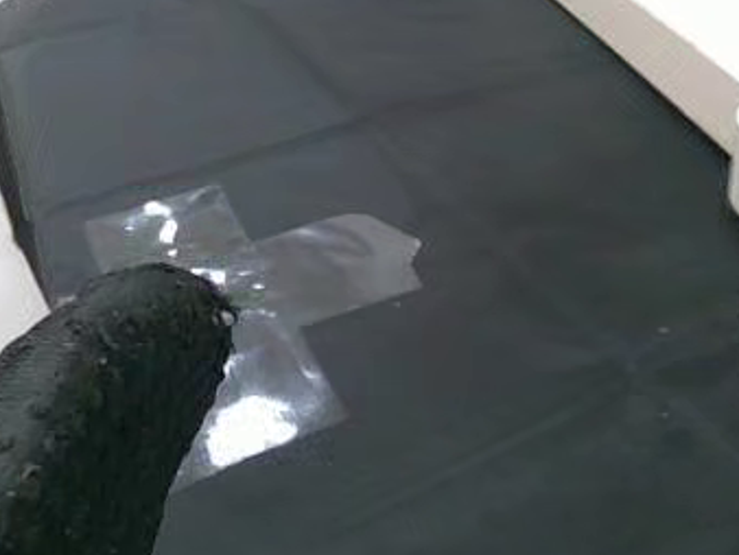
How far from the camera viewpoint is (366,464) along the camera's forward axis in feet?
0.826

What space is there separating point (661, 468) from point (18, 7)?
1.771 feet

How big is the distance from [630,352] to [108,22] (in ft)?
1.394

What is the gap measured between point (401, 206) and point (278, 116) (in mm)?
108

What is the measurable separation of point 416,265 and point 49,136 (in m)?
0.222

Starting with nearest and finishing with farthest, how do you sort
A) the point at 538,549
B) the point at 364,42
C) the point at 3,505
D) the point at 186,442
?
the point at 3,505, the point at 186,442, the point at 538,549, the point at 364,42

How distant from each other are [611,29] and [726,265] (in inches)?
7.75

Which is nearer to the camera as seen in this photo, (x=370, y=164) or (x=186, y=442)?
(x=186, y=442)

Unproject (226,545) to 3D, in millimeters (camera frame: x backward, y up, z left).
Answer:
(-236, -69, 37)

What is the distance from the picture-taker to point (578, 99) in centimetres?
42.2

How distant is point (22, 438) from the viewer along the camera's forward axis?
0.067m

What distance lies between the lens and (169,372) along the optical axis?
3.48 inches

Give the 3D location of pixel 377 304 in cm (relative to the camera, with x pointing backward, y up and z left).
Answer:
(-30.9, -0.9, -0.3)

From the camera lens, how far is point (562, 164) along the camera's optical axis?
0.374 m

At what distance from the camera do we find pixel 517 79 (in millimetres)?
446

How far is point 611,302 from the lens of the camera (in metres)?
0.296

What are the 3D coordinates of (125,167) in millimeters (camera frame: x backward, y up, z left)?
(-411, 51, 112)

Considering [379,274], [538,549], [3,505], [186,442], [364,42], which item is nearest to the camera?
[3,505]

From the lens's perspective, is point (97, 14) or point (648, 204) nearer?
point (648, 204)

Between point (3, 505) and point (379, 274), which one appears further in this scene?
point (379, 274)

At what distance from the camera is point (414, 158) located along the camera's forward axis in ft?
1.284

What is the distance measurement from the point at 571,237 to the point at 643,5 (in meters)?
0.158

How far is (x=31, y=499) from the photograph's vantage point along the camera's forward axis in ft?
0.211
